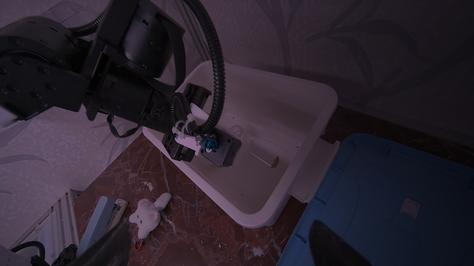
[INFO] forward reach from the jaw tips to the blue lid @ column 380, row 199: 15.8cm
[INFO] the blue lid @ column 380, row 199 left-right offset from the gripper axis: right: 28.9cm
